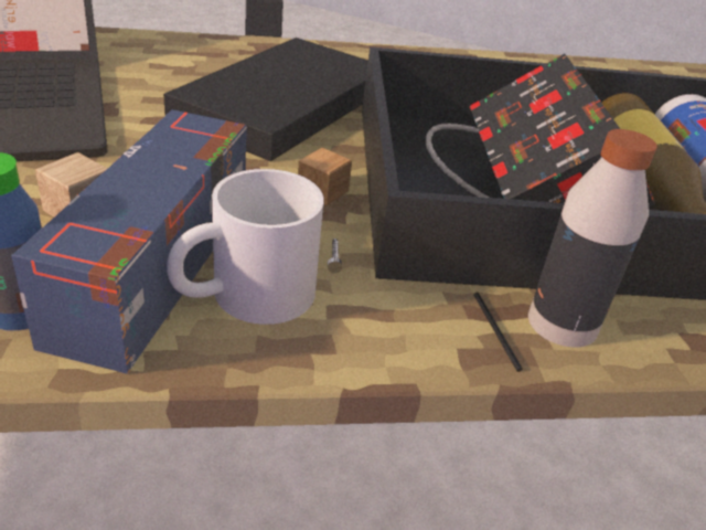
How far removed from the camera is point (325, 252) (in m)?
0.562

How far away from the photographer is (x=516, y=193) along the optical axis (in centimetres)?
54.2

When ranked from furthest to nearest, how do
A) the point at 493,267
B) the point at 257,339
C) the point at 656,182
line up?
the point at 656,182 > the point at 493,267 > the point at 257,339

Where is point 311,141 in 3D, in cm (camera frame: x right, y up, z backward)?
(-4.2, 12.5, -71.2)

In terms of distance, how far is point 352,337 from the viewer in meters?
0.486

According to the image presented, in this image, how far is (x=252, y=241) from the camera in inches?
17.54

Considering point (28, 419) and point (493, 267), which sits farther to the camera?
point (493, 267)

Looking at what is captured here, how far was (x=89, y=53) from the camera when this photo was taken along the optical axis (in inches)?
31.13

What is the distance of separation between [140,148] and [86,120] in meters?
0.198

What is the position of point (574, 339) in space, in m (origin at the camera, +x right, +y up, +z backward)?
(0.157, -0.053, -0.497)

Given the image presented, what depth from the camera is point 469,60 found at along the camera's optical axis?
2.423 feet

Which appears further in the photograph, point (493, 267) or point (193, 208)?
point (493, 267)

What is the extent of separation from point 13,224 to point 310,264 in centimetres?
18.5

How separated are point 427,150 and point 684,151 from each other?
0.788ft

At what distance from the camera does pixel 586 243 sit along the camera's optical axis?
0.452 metres

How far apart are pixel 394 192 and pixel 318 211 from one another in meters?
0.069

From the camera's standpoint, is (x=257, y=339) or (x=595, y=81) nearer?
(x=257, y=339)

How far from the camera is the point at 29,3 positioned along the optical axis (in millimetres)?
764

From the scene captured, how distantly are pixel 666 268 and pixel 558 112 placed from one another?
0.156 meters

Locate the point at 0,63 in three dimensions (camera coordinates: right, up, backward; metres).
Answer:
(-0.382, 0.218, -0.757)

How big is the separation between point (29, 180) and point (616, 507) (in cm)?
130.7

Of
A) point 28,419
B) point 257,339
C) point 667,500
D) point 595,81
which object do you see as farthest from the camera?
point 667,500

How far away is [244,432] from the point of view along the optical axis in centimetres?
149.7
